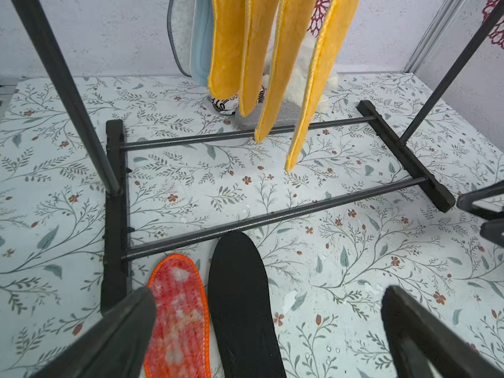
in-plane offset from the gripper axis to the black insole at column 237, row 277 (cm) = 4.8 left and 17.7 down
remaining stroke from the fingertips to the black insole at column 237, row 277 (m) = 0.153
